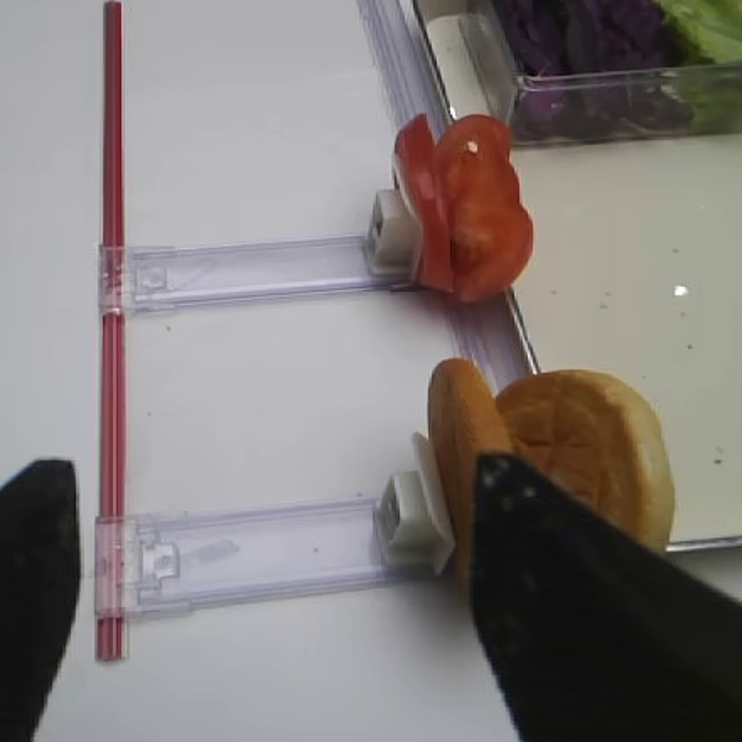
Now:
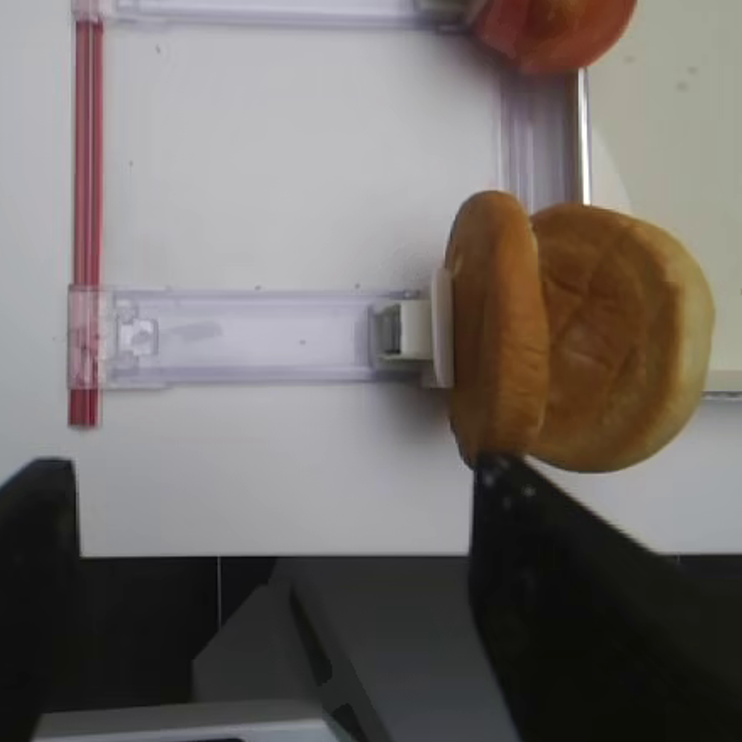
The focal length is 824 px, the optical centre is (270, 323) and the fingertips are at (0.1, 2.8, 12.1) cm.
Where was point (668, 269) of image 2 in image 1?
[607, 394]
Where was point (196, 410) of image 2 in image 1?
[220, 628]
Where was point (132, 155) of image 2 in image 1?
[150, 408]
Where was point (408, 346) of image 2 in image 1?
[406, 512]
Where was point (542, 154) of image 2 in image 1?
[497, 366]
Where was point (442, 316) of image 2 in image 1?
[431, 482]
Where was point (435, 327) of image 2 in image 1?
[427, 493]
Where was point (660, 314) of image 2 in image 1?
[614, 433]
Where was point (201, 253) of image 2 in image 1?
[214, 480]
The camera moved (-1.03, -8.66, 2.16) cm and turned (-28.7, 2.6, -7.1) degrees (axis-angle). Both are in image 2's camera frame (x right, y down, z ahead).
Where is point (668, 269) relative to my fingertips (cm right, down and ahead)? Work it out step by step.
Same point in image 1: (607, 394)
Lens distortion: small
Without the rotation = (607, 394) rotated by (28.7, -2.6, 7.1) degrees = (602, 8)
Parallax in y = 8 - 269 = -261 px
Pixels from centre = 8 - 323 = -315 px
Depth = (focal length × move down - pixels from centre × move ahead) / parallax = (824 × (-8.66) - (-315) × 2.16) / (-261) = (-7135.84 - (-680.4)) / (-261) = -6455.44 / (-261) = 24.7 cm
Right of the camera = (x - centre x) × depth / focal length = (668 - 270) × 24.7 / 824 = 11.9 cm
Down from the camera = (y - centre y) × depth / focal length = (269 - 323) × 24.7 / 824 = -1.6 cm
Offset = (right, down, depth) - fingertips = (11.9, -1.6, 24.7) - (0.1, 2.8, 12.1) = (11.8, -4.4, 12.6) cm
If I closed now, would that point be between the fingertips? no
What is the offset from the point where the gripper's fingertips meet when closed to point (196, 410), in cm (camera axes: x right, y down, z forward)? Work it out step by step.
Same point in image 1: (220, 628)
Lens distortion: small
Without the rotation = (220, 628) rotated by (28.7, -2.6, 7.1) degrees = (175, 192)
Parallax in y = 192 - 410 = -218 px
Pixels from centre = 192 - 323 = -131 px
Depth = (focal length × move down - pixels from centre × move ahead) / parallax = (824 × (-8.66) - (-131) × 2.16) / (-218) = (-7135.84 - (-282.96)) / (-218) = -6852.88 / (-218) = 31.4 cm
Right of the camera = (x - centre x) × depth / focal length = (196 - 270) × 31.4 / 824 = -2.8 cm
Down from the camera = (y - centre y) × depth / focal length = (410 - 323) × 31.4 / 824 = 3.3 cm
Offset = (right, down, depth) - fingertips = (-2.8, 3.3, 31.4) - (0.1, 2.8, 12.1) = (-2.9, 0.5, 19.3) cm
If I closed now, would that point be between the fingertips? no
